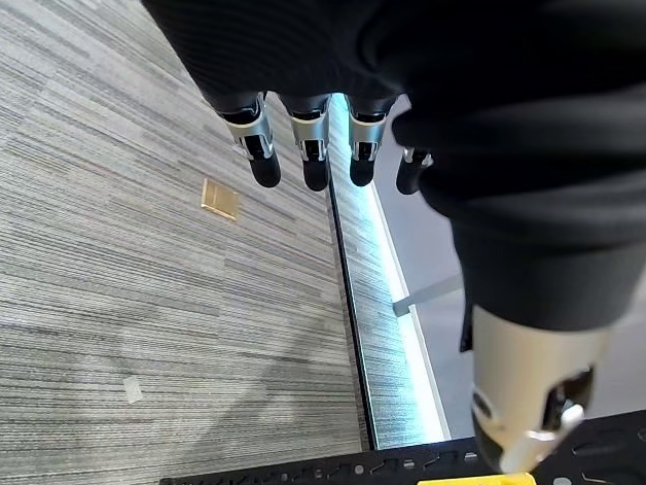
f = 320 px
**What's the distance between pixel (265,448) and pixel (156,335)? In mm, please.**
344

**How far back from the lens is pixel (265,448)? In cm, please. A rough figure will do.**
69

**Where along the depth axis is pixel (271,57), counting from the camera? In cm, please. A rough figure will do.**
8

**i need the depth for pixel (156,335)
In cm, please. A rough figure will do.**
63

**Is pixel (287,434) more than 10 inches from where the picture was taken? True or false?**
True

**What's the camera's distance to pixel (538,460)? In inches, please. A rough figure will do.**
3

